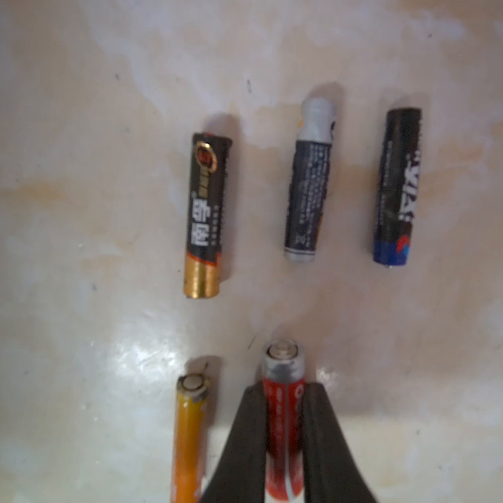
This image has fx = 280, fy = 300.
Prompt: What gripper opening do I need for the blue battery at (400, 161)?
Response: Just about 11 millimetres.

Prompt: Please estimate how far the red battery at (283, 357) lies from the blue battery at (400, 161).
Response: Just about 66 millimetres.

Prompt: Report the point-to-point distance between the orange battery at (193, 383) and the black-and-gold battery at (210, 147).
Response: ~69 millimetres

